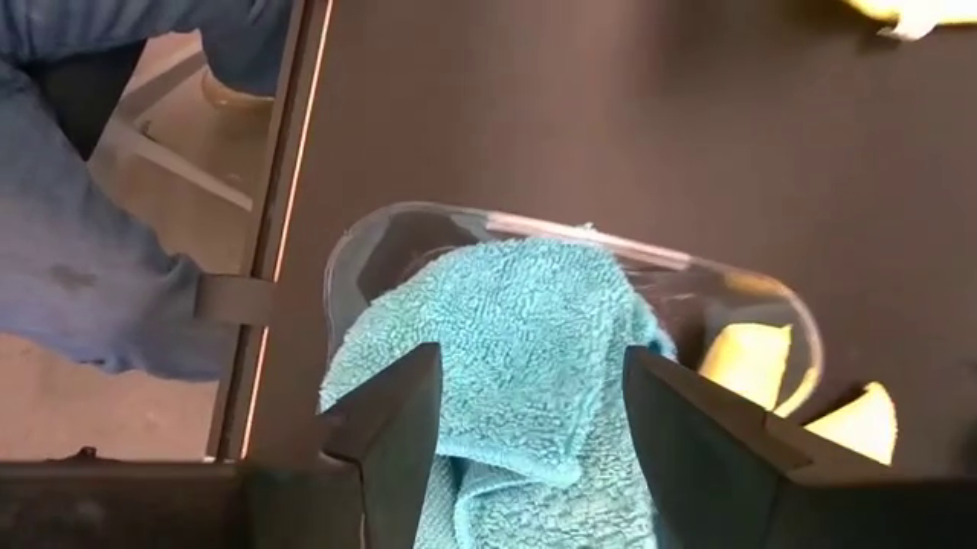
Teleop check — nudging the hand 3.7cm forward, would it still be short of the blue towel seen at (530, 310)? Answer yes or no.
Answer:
Yes
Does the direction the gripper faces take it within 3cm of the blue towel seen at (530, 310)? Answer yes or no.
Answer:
Yes
